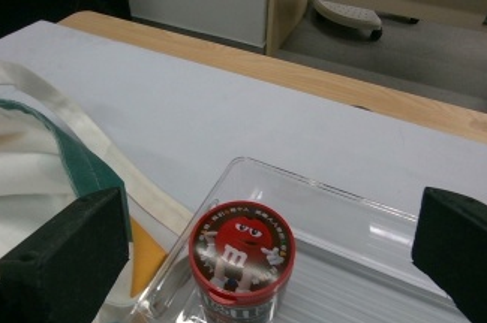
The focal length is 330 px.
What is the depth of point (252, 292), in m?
0.178
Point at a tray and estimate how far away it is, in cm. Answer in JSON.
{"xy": [364, 310], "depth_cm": 24.8}
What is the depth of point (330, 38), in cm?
168.7
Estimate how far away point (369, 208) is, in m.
0.309
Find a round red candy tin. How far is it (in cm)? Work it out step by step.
Position in the image: (242, 240)
Opposite edges: (191, 265), (292, 265)
Apparent size = 292 - 191 = 101 px
Physical size ~ 5.9 cm
Distance = focal length * physical size / apparent size = 330 * 5.9 / 101 = 19.3 cm
